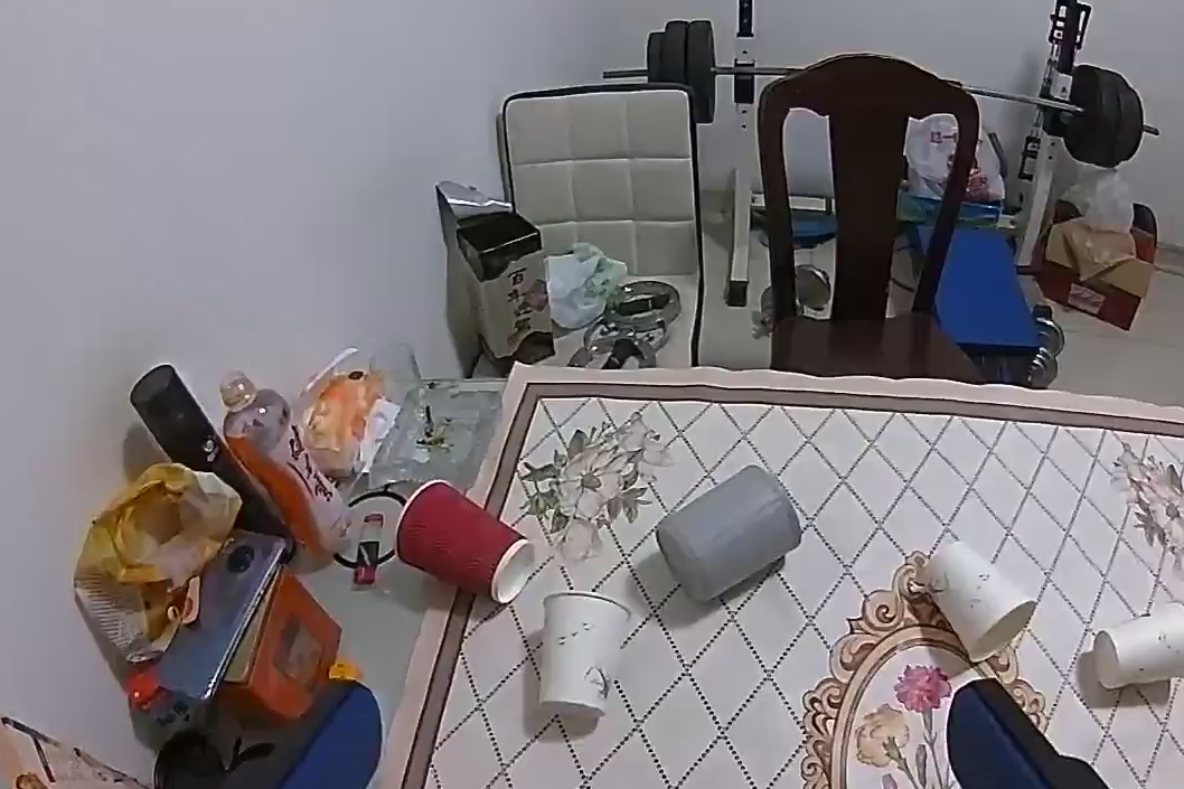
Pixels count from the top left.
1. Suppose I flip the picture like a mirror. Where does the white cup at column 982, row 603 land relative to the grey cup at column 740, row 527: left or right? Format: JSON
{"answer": "left"}
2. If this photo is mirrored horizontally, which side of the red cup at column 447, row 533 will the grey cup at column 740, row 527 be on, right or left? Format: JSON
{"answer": "left"}
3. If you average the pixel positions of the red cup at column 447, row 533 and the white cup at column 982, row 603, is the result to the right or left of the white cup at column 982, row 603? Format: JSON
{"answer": "left"}
